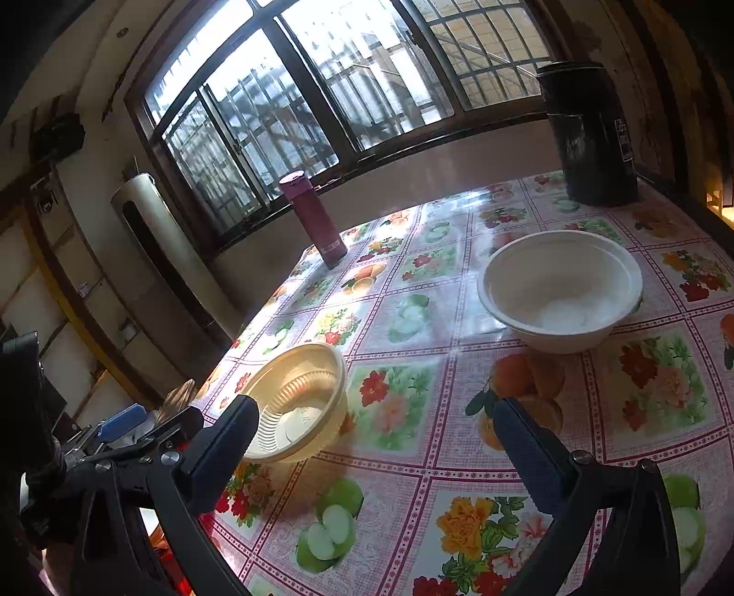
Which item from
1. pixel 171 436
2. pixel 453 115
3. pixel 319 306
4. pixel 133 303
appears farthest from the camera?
pixel 133 303

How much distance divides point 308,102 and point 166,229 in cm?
124.0

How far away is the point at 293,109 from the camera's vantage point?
1.206 metres

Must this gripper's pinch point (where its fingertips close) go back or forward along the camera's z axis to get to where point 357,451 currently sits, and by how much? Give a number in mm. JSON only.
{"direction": "forward", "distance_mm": 95}

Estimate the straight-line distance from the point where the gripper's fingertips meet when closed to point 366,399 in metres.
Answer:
0.148

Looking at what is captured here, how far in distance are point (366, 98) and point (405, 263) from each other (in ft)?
3.922

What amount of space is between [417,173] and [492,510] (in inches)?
50.68

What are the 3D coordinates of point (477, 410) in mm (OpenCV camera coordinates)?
(82, 75, 204)

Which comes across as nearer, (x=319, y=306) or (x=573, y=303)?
(x=573, y=303)

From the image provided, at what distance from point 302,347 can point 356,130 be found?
1.368 metres

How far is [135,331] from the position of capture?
1.447 meters

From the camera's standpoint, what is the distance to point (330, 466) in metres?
0.222

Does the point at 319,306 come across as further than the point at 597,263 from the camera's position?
Yes

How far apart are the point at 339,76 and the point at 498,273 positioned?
56.96 inches

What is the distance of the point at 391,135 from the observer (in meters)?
1.220

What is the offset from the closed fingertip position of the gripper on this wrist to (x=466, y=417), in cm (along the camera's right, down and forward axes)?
(7.1, 4.4, 7.4)

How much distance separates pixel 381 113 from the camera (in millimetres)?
1149

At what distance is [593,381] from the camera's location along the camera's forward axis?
6.51 inches

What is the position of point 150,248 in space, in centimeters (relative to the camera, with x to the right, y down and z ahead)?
(-150.5, -45.3, 141.8)

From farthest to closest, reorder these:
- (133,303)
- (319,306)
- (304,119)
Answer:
(133,303) → (304,119) → (319,306)

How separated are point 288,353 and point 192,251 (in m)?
1.882

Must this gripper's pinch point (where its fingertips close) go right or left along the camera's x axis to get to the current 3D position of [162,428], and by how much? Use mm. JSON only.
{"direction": "left", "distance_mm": 127}

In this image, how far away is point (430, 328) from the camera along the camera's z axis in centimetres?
30.5

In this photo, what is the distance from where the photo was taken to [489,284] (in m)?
0.238

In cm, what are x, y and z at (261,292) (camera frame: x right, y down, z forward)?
(-81.6, -16.6, 193.6)

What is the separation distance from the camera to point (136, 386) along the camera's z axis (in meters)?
1.418

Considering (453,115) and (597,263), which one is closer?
(597,263)
